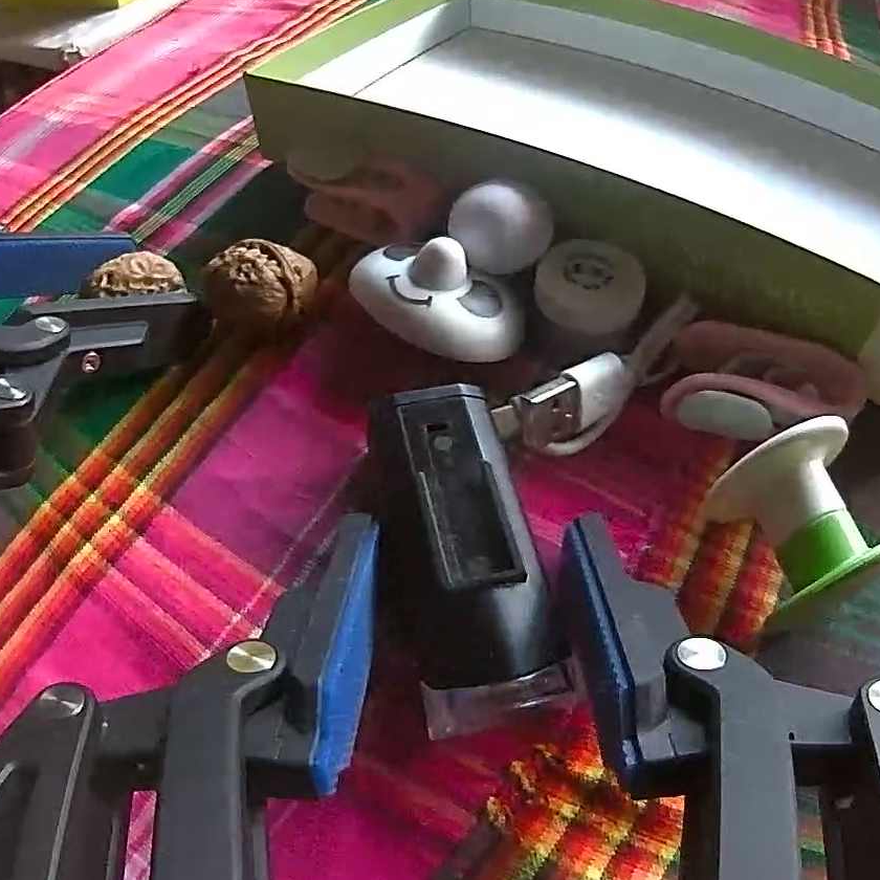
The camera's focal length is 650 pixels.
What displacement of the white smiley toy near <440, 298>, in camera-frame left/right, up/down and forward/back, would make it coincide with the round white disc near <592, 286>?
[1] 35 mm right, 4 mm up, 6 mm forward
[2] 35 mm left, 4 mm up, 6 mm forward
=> 1
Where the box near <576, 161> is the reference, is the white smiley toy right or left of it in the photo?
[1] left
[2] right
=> 1
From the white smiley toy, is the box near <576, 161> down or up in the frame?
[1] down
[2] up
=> 2
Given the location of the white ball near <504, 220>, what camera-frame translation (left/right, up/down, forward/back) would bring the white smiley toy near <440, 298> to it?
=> 15 mm right, 19 mm up, 5 mm forward
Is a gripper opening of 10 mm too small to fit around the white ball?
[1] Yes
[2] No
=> 1
